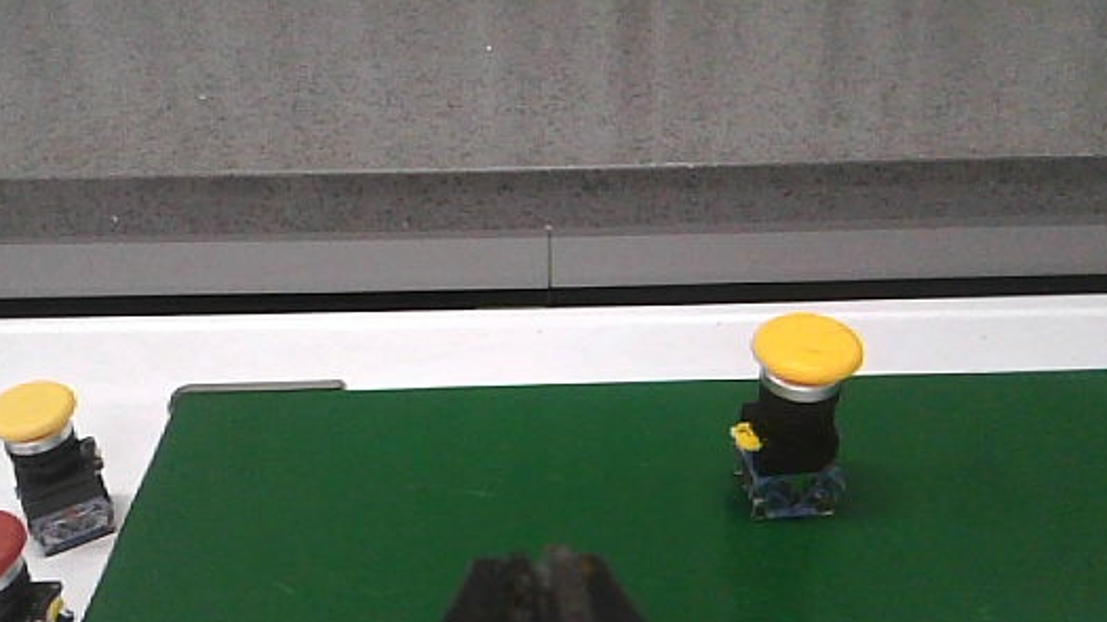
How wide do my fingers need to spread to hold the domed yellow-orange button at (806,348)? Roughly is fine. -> 0.04 m
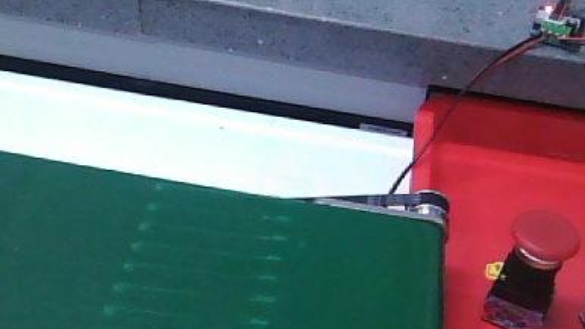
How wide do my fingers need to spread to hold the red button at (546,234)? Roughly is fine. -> 0.04 m
